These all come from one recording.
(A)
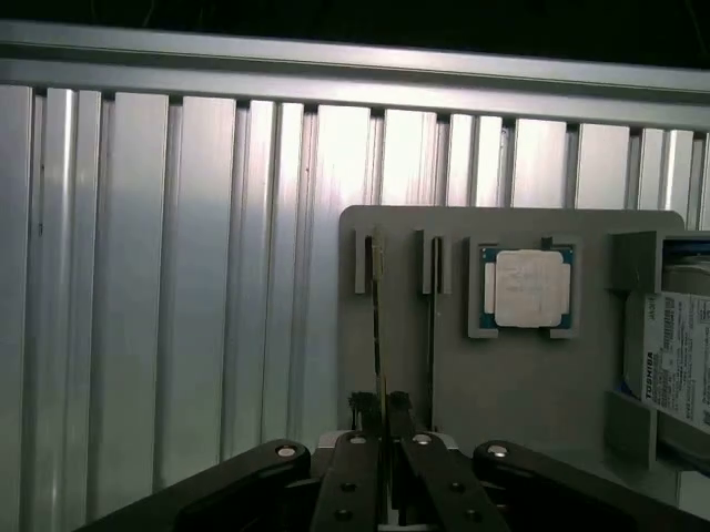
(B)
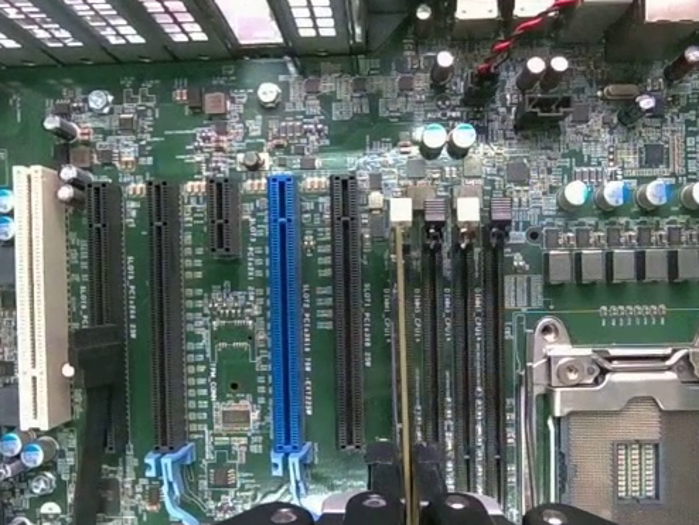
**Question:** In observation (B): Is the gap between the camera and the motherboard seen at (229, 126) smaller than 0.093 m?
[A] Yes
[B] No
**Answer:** B

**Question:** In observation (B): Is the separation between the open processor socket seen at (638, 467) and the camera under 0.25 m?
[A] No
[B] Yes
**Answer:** B

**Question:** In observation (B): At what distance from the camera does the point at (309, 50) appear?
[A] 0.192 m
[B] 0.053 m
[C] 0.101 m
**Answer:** A

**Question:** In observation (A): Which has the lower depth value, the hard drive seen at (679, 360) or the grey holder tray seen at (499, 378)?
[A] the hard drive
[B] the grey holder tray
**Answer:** A

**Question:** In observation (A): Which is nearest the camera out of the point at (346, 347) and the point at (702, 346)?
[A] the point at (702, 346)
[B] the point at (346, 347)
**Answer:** A

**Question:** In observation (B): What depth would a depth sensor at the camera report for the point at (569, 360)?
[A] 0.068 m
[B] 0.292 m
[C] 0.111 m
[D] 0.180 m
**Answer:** D

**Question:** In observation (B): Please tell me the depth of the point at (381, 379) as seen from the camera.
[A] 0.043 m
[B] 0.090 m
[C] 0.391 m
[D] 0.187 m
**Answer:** D

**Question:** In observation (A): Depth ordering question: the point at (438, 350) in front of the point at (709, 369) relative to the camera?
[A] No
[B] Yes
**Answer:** A

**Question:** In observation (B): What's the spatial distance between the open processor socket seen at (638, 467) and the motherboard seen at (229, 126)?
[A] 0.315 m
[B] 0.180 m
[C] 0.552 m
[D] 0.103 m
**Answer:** B

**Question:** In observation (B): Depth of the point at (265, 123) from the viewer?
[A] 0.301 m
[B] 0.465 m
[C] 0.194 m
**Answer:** C

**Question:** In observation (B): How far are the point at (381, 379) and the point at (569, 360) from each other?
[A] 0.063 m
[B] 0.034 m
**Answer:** A

